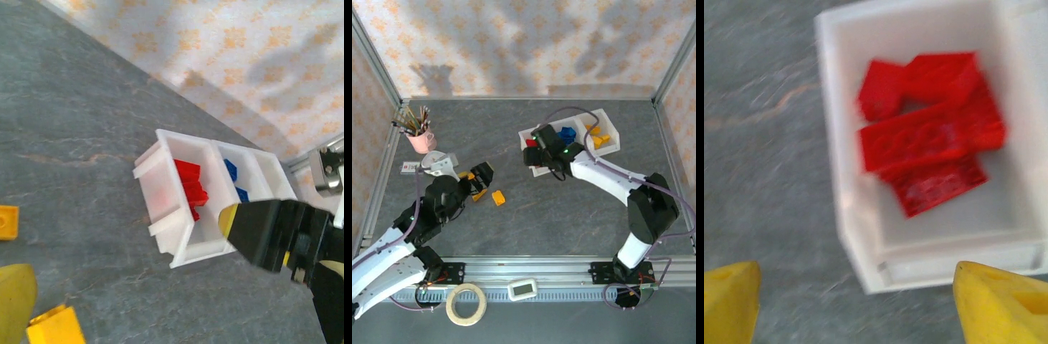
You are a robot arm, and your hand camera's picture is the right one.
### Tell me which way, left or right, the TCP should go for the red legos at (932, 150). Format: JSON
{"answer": "right"}

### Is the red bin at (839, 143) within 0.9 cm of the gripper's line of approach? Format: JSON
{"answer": false}

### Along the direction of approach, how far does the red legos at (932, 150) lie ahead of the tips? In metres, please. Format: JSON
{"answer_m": 0.091}

